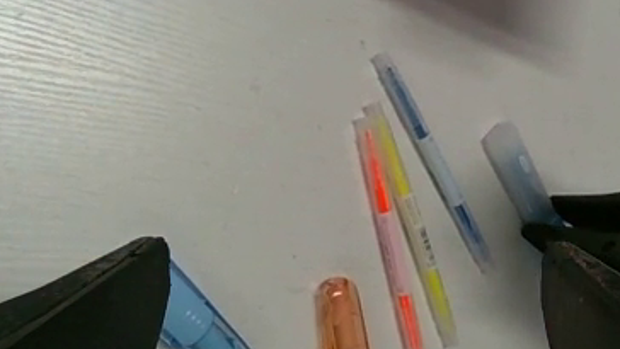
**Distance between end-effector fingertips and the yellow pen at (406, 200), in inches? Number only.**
8.8

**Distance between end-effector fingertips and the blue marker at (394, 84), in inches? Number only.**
9.1

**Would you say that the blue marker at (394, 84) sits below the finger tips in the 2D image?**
no

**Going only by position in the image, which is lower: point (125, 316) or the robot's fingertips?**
point (125, 316)

